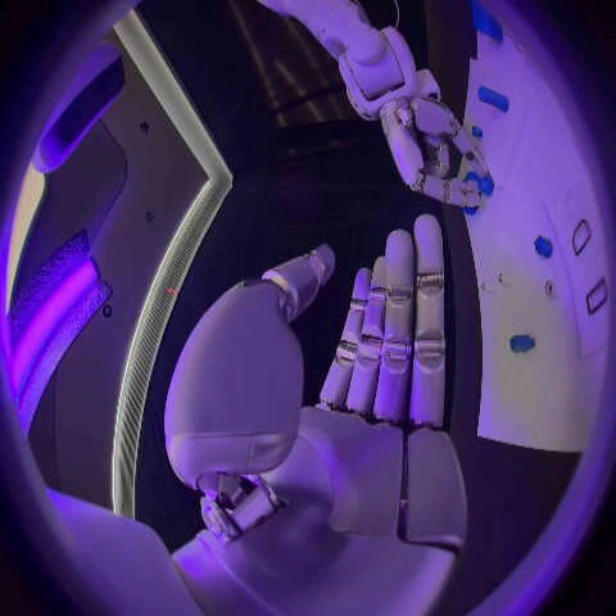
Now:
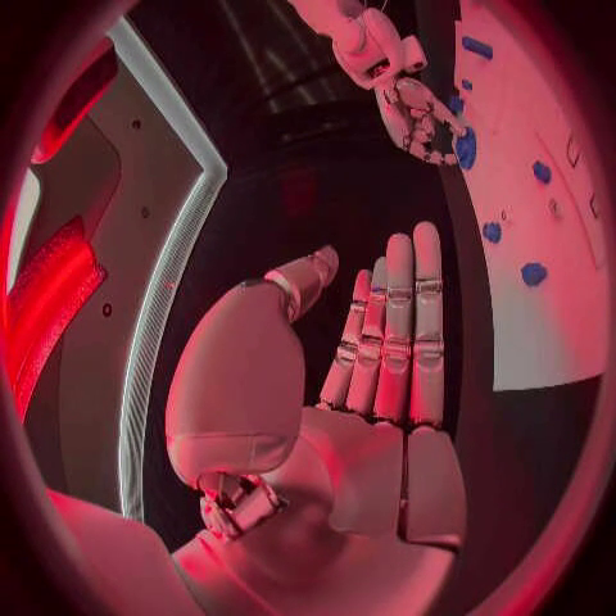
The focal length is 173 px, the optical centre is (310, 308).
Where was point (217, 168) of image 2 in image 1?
[222, 177]
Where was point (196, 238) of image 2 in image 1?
[199, 245]
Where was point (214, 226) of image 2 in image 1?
[217, 236]
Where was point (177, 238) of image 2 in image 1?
[180, 244]
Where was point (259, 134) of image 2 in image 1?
[266, 146]
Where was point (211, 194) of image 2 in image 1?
[215, 202]
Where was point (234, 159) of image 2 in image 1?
[239, 169]
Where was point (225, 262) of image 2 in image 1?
[226, 274]
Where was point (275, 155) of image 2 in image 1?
[280, 169]
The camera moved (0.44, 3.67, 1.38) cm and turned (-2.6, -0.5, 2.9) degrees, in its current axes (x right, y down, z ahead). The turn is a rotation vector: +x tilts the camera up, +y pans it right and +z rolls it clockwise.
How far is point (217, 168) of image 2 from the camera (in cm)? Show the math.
Match in image 1: (222, 177)
Lens distortion: too large to triangulate
Depth ≈ 116.9 cm
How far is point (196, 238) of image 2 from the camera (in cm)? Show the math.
Match in image 1: (199, 245)
Lens distortion: too large to triangulate
Depth ≈ 111.9 cm
